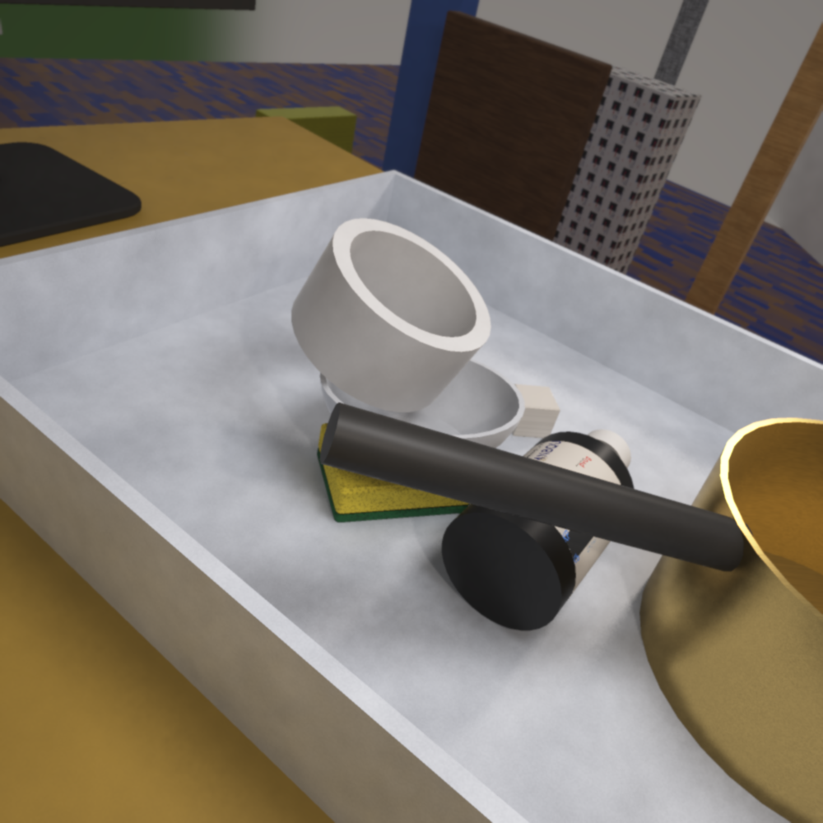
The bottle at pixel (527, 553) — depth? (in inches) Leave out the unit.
11.6
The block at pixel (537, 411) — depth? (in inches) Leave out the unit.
17.2
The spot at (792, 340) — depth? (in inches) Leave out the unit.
119.6
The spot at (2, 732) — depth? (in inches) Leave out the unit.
9.8
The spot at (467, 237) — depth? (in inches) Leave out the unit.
22.7
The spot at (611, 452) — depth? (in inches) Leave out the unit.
13.8
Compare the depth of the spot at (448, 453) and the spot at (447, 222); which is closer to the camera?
spot at (448, 453)
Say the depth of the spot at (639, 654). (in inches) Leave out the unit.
13.0
